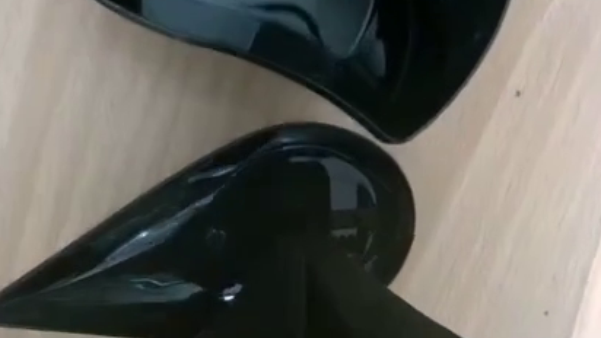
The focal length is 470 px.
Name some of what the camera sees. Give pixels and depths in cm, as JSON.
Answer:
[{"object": "small teardrop plate", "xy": [216, 258], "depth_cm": 10.3}]

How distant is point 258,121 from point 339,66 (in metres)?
0.03

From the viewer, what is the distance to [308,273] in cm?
8.6

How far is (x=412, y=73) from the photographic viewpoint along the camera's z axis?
0.301 ft

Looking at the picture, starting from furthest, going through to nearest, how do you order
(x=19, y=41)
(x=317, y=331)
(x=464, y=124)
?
(x=464, y=124), (x=19, y=41), (x=317, y=331)

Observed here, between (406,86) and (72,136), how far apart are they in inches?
3.08

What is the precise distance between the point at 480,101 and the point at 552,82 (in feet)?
0.07

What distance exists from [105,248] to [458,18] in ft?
0.28

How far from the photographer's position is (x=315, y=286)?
84 millimetres

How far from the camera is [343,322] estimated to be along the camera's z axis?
0.232 ft

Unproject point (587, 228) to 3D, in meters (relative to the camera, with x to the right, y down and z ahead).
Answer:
(0.083, 0.017, 0.144)

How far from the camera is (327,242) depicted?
107mm

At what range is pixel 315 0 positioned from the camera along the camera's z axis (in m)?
0.09

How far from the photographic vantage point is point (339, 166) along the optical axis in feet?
0.37

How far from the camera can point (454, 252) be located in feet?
0.44

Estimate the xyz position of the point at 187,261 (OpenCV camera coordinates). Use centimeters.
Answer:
(-2.5, 2.0, 10.2)

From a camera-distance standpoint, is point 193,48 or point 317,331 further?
point 193,48

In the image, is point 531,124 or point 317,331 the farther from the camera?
point 531,124
